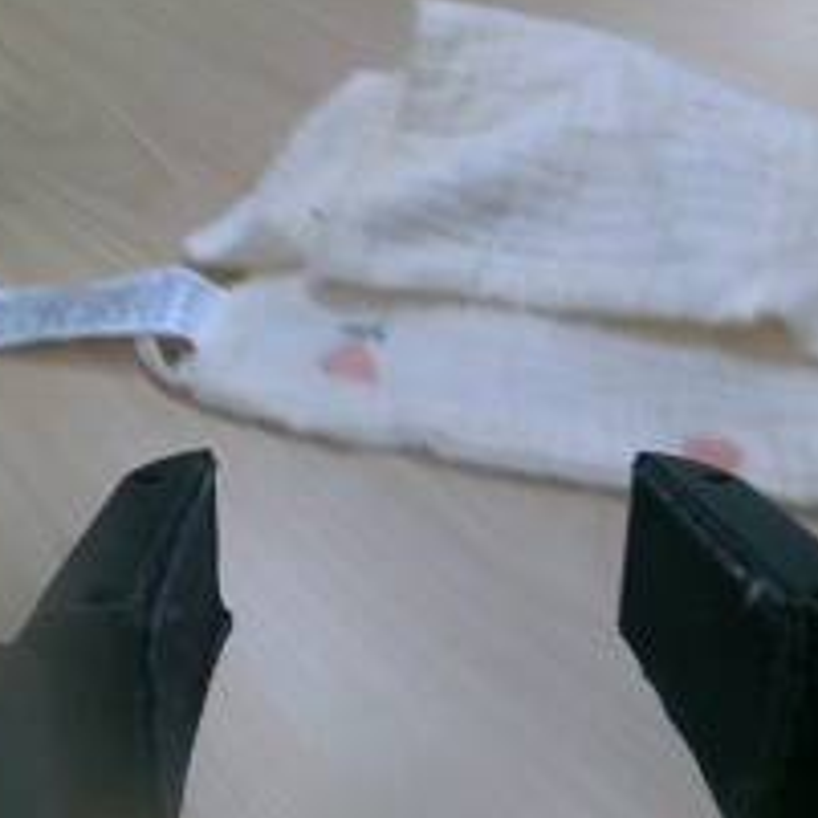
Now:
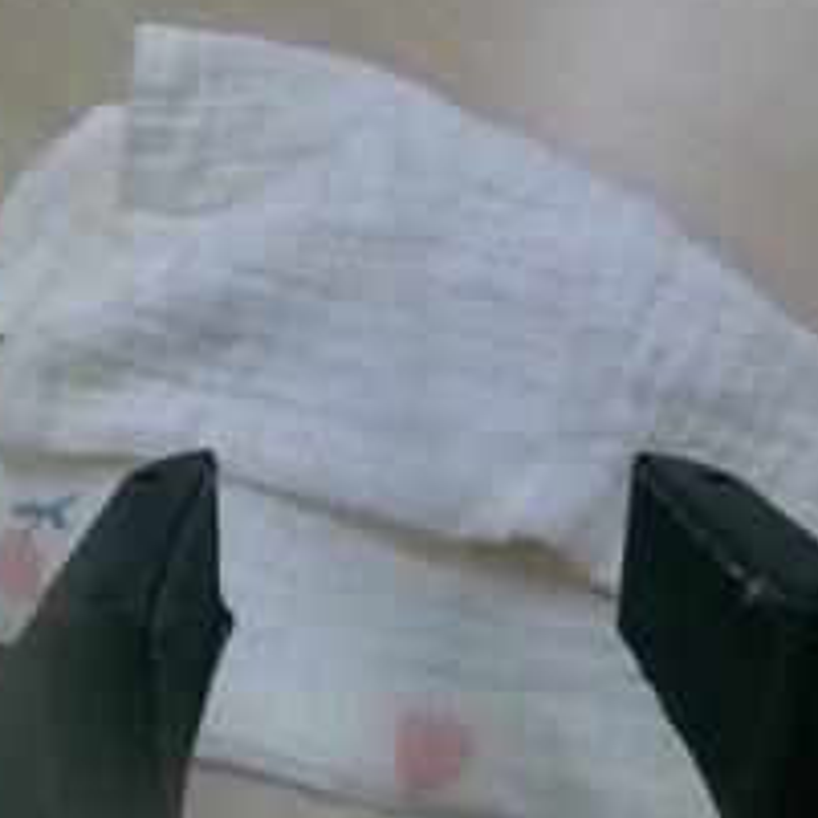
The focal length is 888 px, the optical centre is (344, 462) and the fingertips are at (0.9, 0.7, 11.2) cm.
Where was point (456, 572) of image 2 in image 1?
[706, 353]
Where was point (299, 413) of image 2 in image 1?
[565, 259]
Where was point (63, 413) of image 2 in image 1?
[381, 261]
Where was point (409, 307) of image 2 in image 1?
[648, 181]
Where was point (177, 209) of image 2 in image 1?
[449, 130]
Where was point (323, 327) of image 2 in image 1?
[578, 202]
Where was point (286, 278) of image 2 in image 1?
[551, 166]
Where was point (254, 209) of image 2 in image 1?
[517, 123]
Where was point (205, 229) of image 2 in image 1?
[472, 144]
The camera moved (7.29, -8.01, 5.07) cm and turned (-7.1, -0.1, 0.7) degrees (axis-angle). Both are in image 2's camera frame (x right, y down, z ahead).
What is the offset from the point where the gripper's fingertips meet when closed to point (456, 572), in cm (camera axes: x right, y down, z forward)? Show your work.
Match in image 1: (706, 353)
Lens distortion: small
Corrected for the turn = (706, 353) rotated by (7.1, 0.1, -0.7) degrees = (714, 234)
Disparity in y = 234 - 572 = -338 px
Pixels from centre = 234 - 462 = -228 px
Depth = (focal length × move down - pixels from centre × move ahead) / disparity = (888 × (-8.01) - (-228) × 5.07) / (-338) = (-7112.88 - (-1155.96)) / (-338) = -5956.92 / (-338) = 17.6 cm
Right of the camera = (x - centre x) × depth / focal length = (456 - 344) × 17.6 / 888 = 2.2 cm
Down from the camera = (y - centre y) × depth / focal length = (572 - 462) × 17.6 / 888 = 2.2 cm
Offset = (right, down, depth) - fingertips = (2.2, 2.2, 17.6) - (0.9, 0.7, 11.2) = (1.3, 1.5, 6.4) cm
Between the fingers? no
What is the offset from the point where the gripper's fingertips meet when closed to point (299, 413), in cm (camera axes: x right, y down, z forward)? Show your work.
Match in image 1: (565, 259)
Lens distortion: small
Corrected for the turn = (565, 259) rotated by (7.1, 0.1, -0.7) degrees = (572, 136)
Disparity in y = 136 - 413 = -277 px
Pixels from centre = 136 - 462 = -326 px
Depth = (focal length × move down - pixels from centre × move ahead) / disparity = (888 × (-8.01) - (-326) × 5.07) / (-277) = (-7112.88 - (-1652.82)) / (-277) = -5460.06 / (-277) = 19.7 cm
Right of the camera = (x - centre x) × depth / focal length = (299 - 344) × 19.7 / 888 = -1.0 cm
Down from the camera = (y - centre y) × depth / focal length = (413 - 462) × 19.7 / 888 = -1.1 cm
Offset = (right, down, depth) - fingertips = (-1.0, -1.1, 19.7) - (0.9, 0.7, 11.2) = (-1.9, -1.8, 8.5) cm
Between the fingers? no
